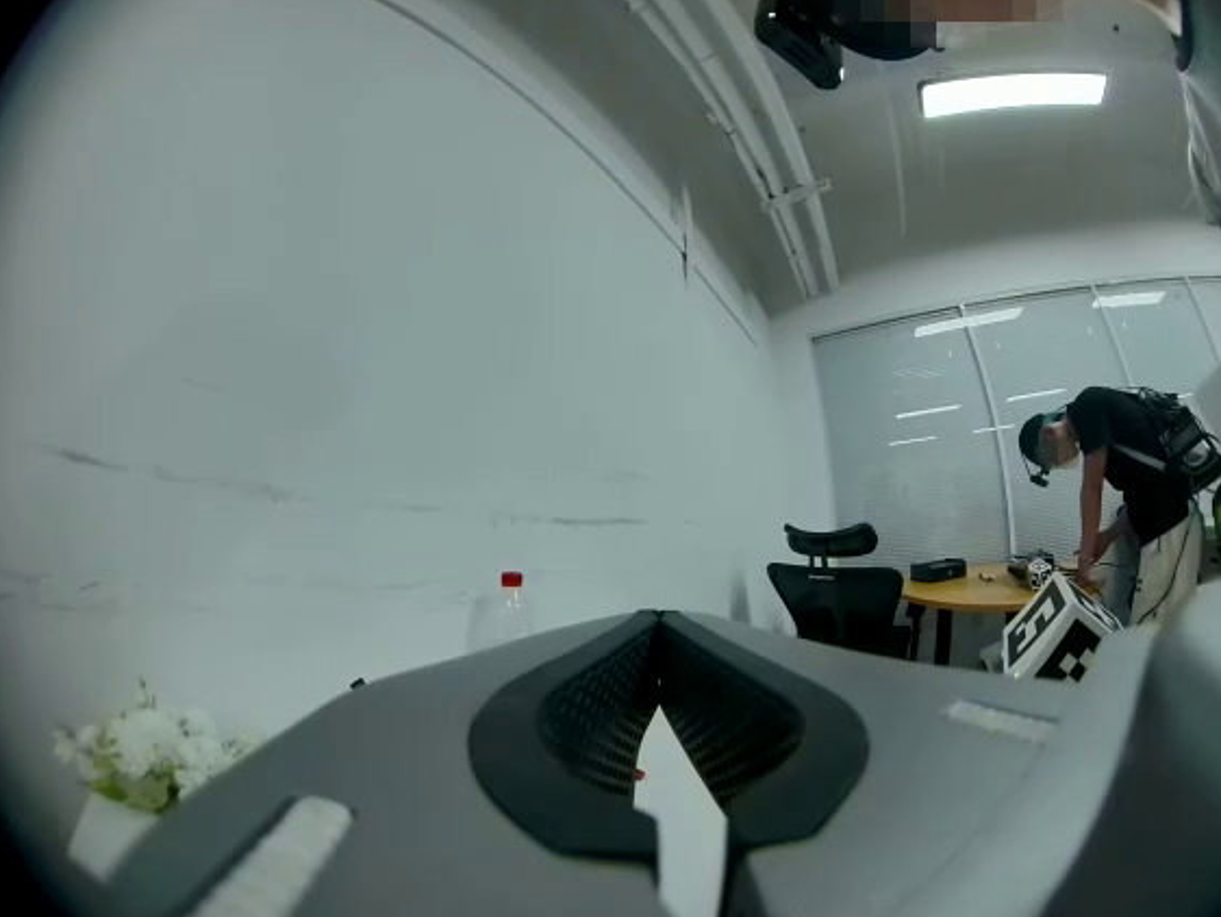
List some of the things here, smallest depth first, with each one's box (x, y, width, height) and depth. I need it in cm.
1. clear plastic bottle: [467, 571, 65, 81]; 43.9 cm
2. black office chair: [767, 524, 145, 134]; 102.1 cm

